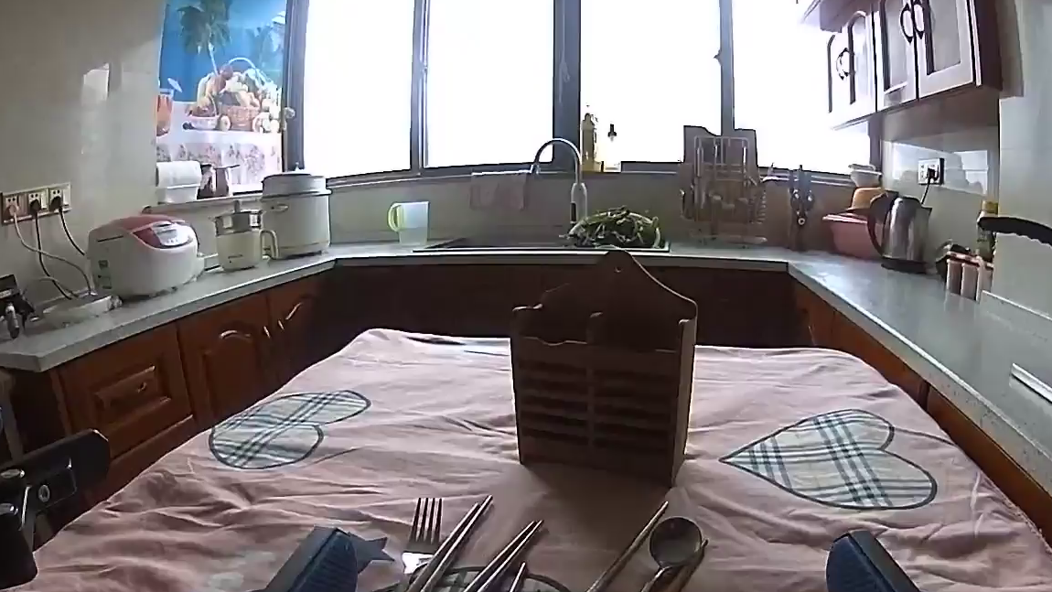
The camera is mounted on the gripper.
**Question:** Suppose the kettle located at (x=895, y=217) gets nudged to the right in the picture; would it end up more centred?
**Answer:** No.

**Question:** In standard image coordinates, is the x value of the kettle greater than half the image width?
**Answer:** Yes.

